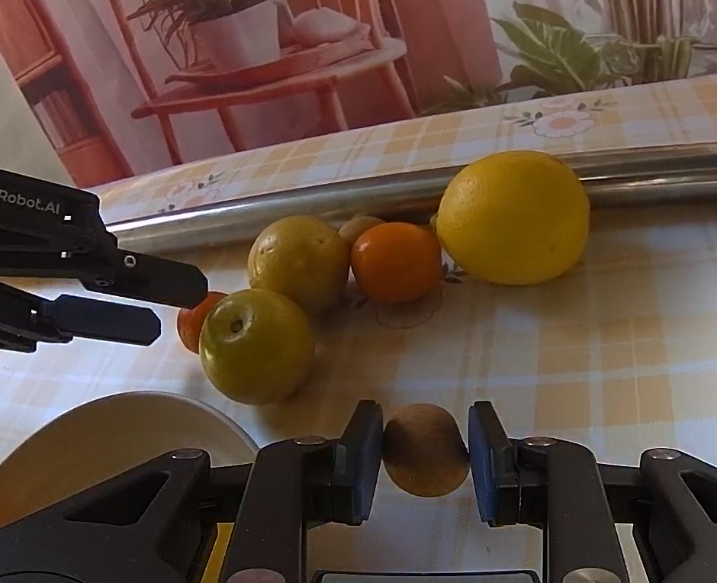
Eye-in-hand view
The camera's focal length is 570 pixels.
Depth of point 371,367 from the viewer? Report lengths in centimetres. The camera sees point 371,367 at a depth of 23.4 cm.
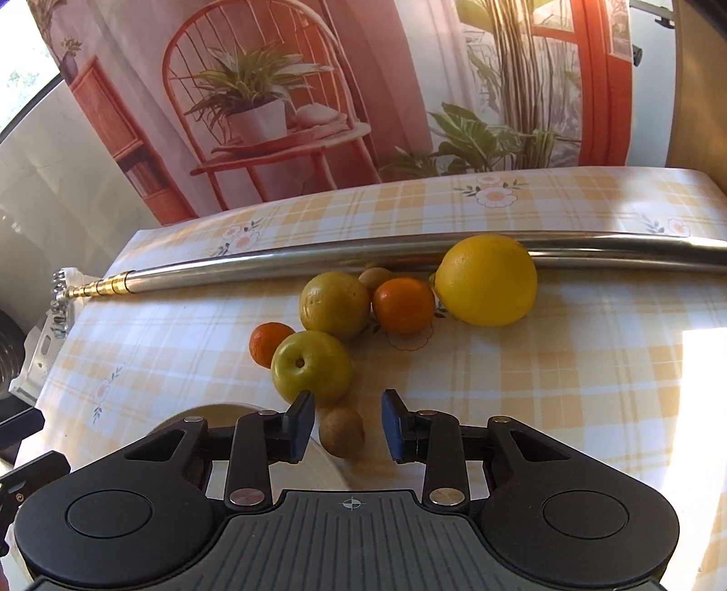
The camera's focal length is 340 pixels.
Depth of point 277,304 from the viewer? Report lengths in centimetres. The camera sees point 277,304 at a depth of 27.9 cm.
